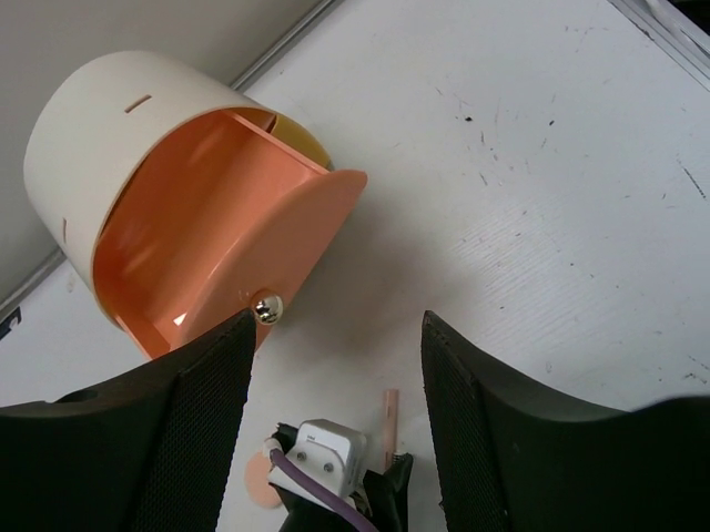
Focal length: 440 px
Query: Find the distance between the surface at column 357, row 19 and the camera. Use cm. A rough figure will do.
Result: 55 cm
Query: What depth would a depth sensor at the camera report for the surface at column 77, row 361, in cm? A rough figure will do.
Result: 69 cm
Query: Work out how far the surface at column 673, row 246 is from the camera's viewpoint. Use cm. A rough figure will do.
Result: 35 cm
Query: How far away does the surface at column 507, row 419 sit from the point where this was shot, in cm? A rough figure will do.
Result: 6 cm
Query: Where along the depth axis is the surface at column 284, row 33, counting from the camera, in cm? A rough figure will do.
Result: 62 cm
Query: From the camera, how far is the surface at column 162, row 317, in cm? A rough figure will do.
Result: 36 cm
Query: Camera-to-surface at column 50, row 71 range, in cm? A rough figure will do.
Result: 54 cm
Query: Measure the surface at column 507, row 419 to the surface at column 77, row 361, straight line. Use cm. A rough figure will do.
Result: 80 cm
